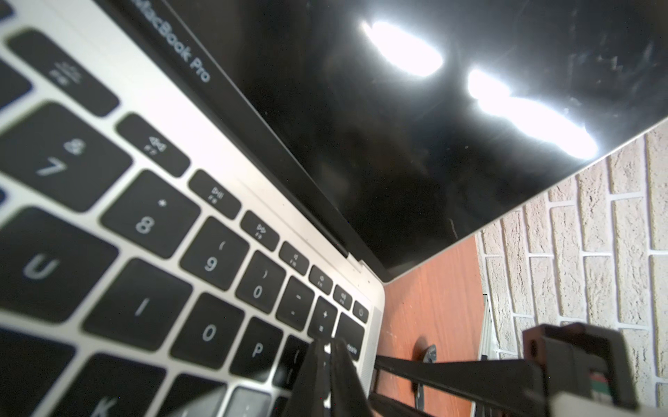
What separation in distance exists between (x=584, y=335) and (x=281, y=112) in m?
0.167

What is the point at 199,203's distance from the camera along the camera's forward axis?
0.244 feet

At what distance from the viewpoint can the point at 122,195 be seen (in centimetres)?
5.9

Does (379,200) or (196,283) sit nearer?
(196,283)

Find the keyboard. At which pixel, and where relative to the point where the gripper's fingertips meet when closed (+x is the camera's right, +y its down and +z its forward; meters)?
[151, 216], offset (-0.049, -0.049, -0.032)

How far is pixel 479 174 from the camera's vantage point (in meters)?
0.110

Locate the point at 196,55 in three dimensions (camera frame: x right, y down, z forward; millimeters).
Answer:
(-41, -45, 73)

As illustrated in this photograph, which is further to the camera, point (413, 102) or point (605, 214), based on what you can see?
point (605, 214)

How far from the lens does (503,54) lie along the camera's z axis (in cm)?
8.1

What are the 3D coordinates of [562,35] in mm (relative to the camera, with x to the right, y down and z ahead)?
(78, -55, 78)

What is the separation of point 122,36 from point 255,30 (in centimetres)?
3.4

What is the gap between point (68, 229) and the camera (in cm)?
5.1

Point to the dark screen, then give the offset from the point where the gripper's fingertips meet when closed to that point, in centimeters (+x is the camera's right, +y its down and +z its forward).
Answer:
(397, 126), offset (2.7, -8.2, -0.2)

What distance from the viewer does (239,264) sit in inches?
3.27

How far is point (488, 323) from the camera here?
24.05 inches

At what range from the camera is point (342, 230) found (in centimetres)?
12.7

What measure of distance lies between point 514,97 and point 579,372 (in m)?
0.117

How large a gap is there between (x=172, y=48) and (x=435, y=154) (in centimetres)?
10.1

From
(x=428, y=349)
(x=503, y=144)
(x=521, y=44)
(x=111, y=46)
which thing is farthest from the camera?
(x=428, y=349)
